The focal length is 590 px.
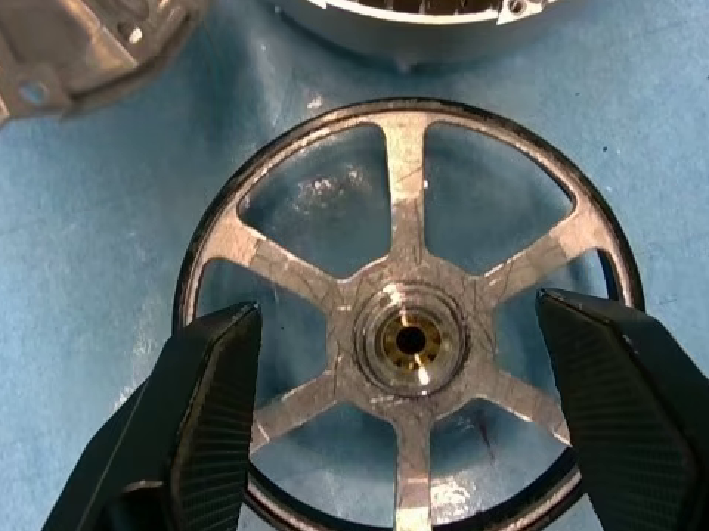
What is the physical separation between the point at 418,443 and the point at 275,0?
0.087m

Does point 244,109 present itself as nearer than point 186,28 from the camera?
No

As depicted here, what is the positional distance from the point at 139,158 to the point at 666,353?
0.105 metres

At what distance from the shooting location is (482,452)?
123mm

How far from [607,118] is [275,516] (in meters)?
0.104

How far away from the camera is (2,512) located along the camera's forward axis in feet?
0.438

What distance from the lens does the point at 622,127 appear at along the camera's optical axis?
12.1 cm

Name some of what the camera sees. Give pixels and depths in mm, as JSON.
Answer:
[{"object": "rotor", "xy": [412, 344], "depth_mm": 105}]

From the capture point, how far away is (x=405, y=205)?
0.109m

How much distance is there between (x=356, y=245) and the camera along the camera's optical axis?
0.401 feet

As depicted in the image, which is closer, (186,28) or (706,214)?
(186,28)

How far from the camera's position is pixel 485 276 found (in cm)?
10.6

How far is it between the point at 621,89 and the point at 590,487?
3.16 inches

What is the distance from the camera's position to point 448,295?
10.5 centimetres

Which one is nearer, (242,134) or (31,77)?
(31,77)

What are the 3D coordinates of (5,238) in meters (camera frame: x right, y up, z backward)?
(-0.078, 0.006, -0.127)

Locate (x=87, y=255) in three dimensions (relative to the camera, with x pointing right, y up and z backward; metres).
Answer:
(-0.059, 0.002, -0.127)

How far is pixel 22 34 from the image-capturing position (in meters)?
0.065
